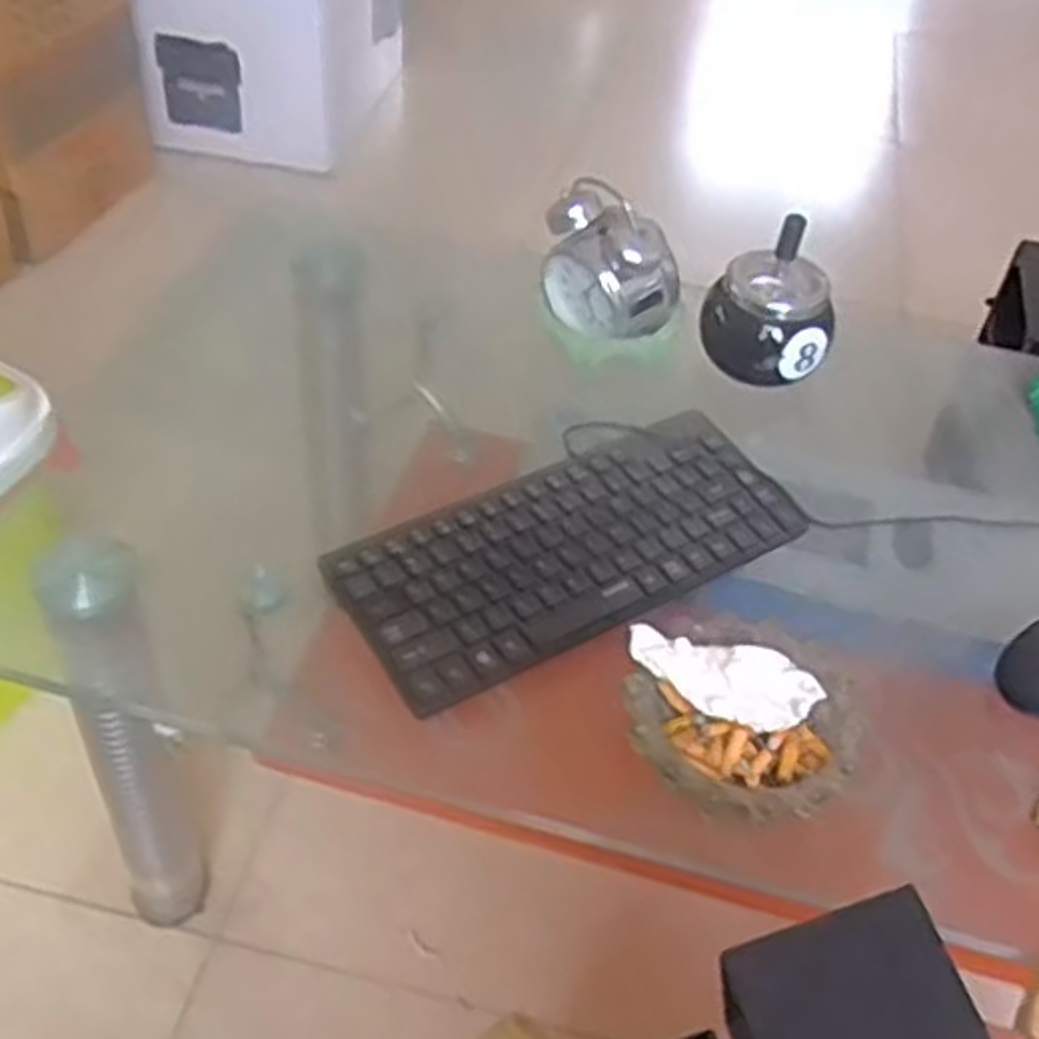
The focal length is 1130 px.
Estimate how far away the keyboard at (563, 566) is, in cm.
71.8
